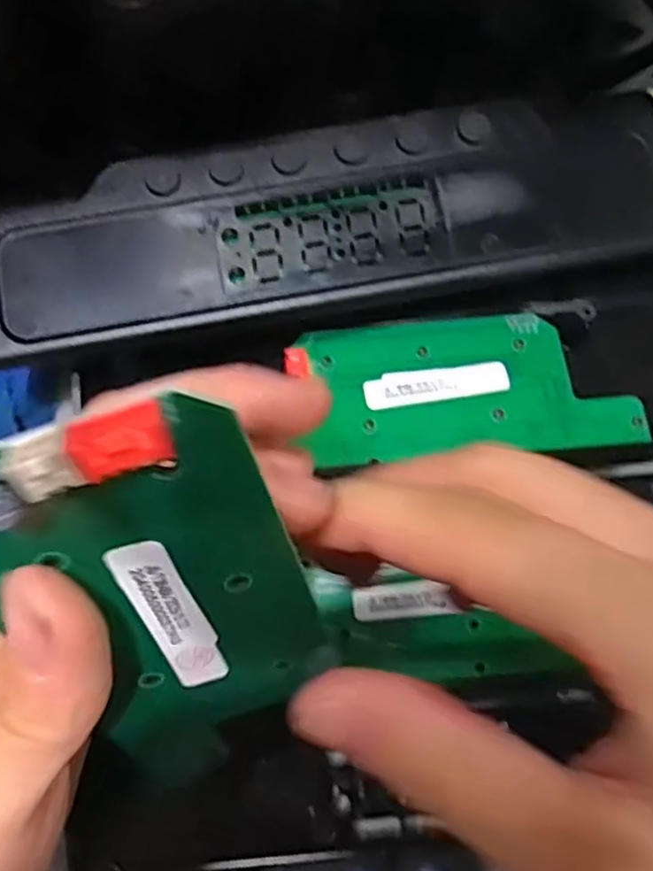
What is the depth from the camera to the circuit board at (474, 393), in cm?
24.3
